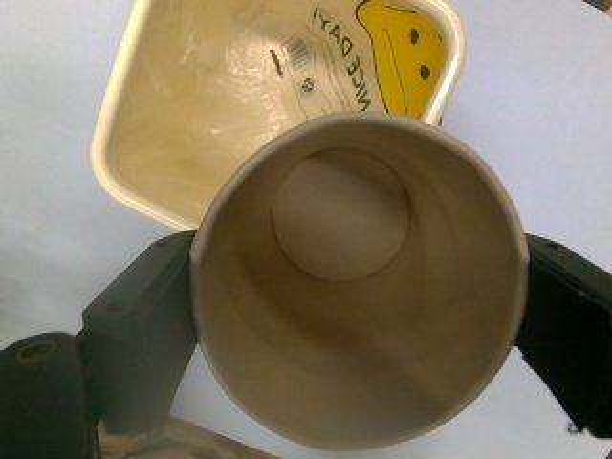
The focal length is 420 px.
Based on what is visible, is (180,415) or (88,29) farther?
(180,415)

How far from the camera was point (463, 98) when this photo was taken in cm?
34.3

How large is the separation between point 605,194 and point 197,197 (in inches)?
13.68

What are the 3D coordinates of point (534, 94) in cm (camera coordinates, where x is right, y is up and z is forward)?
(19.1, 11.3, 34.2)

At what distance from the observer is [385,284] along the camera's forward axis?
0.556ft

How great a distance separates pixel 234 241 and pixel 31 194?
33.0 cm

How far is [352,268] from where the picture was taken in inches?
7.08

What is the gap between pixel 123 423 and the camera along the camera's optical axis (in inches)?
2.74

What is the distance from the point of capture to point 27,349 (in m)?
0.064

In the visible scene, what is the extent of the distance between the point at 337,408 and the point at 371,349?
3.5 cm

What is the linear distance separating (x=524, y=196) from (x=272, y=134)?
8.94 inches

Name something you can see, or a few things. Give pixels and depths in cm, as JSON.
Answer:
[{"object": "yellow smiley label", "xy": [396, 39], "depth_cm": 23.7}, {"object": "cup", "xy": [358, 316], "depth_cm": 16.0}, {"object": "container", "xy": [197, 106], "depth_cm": 32.1}]

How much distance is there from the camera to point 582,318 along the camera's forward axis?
0.073 meters

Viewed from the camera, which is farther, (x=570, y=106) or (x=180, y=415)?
(x=180, y=415)

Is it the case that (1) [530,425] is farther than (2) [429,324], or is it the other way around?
(1) [530,425]

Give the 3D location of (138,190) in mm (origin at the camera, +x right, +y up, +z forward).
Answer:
(-92, 22, 231)

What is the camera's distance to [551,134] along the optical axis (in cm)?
35.0

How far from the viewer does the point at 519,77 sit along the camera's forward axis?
33.9 cm
